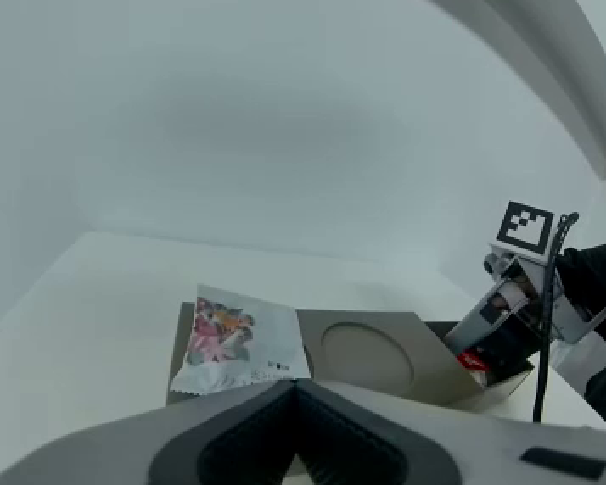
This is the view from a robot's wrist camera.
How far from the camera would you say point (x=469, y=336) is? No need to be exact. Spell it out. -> two hundred thirty-four millimetres
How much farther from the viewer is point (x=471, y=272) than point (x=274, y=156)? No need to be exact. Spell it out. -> two hundred eighty-one millimetres
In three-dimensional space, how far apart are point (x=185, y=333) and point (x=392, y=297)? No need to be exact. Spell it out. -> three hundred seventy-two millimetres
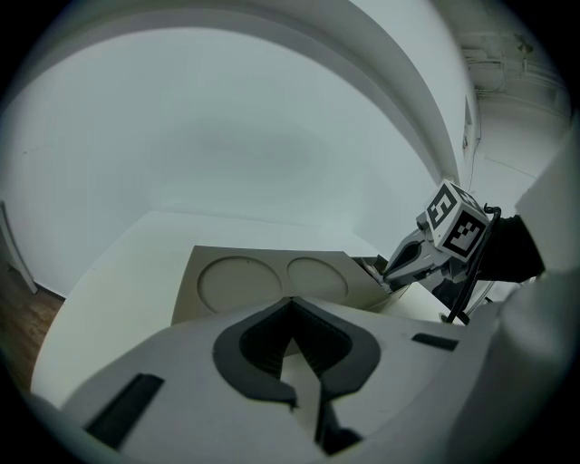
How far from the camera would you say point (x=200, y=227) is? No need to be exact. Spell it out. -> three hundred nine millimetres
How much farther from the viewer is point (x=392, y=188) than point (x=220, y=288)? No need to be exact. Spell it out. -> four hundred ninety-eight millimetres
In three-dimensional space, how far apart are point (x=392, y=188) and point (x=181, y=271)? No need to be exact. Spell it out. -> nine hundred three millimetres
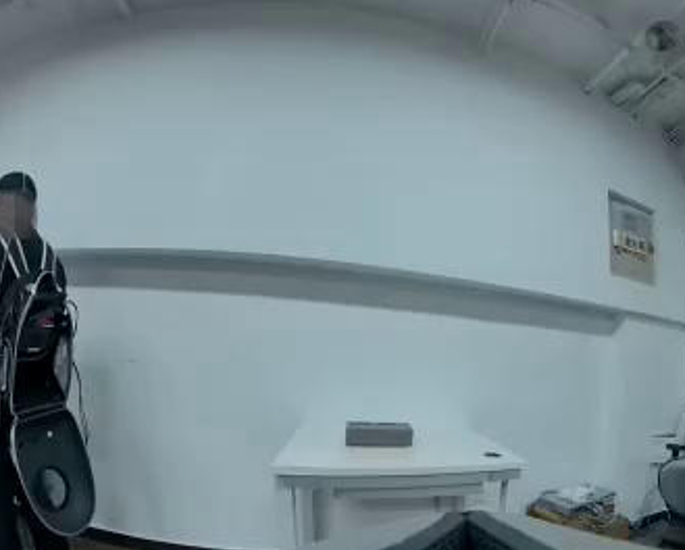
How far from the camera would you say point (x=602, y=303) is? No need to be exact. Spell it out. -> one thousand three hundred eighty-nine millimetres
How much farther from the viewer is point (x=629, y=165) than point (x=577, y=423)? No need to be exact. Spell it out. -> two hundred ninety-three millimetres
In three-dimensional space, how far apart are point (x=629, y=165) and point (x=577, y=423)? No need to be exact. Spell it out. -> one thousand eight hundred ninety millimetres
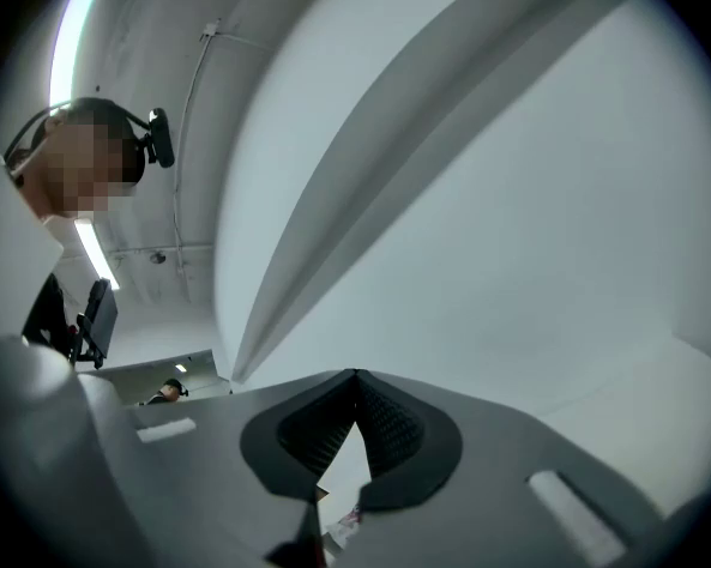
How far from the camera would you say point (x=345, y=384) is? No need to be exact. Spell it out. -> ninety-seven millimetres
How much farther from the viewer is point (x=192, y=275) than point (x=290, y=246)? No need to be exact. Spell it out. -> one thousand eight hundred fifty-nine millimetres
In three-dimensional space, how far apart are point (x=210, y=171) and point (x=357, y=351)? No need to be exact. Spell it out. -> two thousand two hundred nineteen millimetres
